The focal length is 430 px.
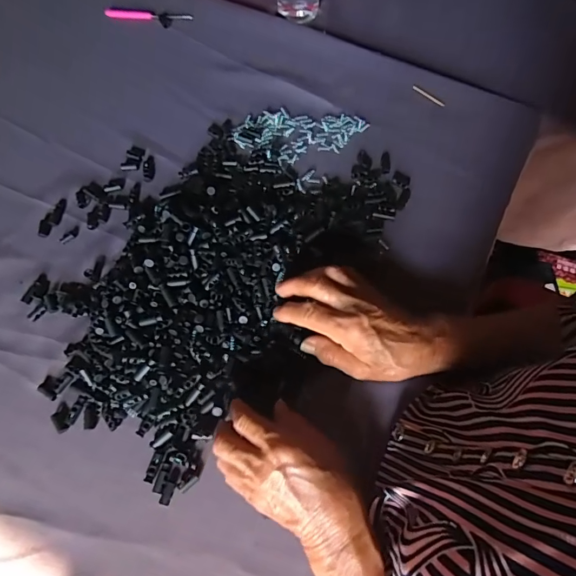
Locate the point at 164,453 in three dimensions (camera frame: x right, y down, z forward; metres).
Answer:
(-0.107, 0.142, 0.373)

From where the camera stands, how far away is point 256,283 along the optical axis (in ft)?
1.374

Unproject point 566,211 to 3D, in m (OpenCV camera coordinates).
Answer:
(0.413, -0.114, 0.631)

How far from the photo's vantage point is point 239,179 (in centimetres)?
47.5

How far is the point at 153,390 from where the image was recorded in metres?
0.380

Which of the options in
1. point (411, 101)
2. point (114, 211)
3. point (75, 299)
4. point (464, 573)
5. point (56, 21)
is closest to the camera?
point (464, 573)

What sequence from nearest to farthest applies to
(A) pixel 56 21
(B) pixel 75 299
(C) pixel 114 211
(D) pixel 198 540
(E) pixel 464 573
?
1. (E) pixel 464 573
2. (D) pixel 198 540
3. (B) pixel 75 299
4. (C) pixel 114 211
5. (A) pixel 56 21

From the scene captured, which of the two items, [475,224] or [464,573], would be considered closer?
[464,573]

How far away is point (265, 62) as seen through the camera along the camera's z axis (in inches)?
21.40

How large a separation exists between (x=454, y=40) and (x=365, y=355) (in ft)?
1.948

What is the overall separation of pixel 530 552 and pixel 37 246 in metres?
0.479

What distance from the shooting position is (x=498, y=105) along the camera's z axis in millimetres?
518

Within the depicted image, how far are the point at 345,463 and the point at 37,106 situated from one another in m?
0.537

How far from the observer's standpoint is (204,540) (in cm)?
35.4

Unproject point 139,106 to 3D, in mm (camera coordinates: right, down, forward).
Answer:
(-180, -221, 519)

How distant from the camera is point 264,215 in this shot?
0.447 meters

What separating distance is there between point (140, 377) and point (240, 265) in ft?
0.452

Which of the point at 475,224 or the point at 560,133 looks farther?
the point at 560,133

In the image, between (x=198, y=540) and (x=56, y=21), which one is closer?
(x=198, y=540)

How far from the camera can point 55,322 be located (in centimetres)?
42.0

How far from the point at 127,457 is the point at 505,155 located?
1.660 feet

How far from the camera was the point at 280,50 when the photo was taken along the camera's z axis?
55.0 cm

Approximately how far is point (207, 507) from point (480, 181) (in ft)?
1.419
